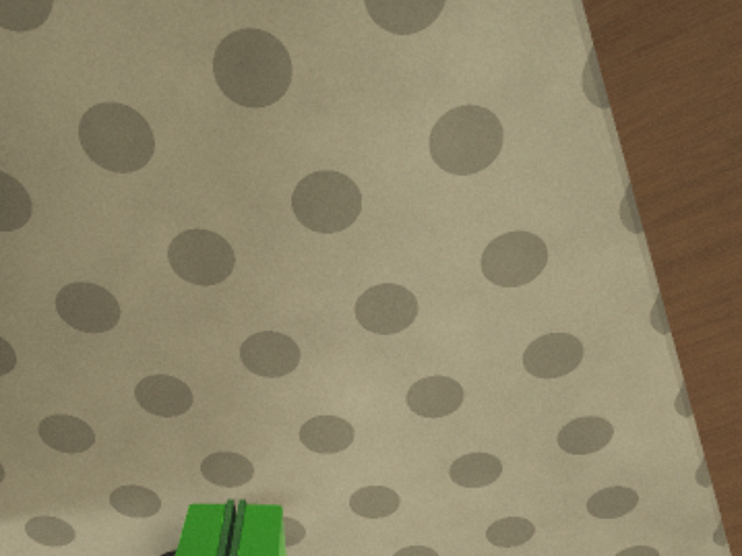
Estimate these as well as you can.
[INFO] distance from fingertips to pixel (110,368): 73 mm
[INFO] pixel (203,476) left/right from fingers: left 23 mm
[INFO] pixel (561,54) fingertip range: 107 mm
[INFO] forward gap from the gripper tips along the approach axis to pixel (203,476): 60 mm
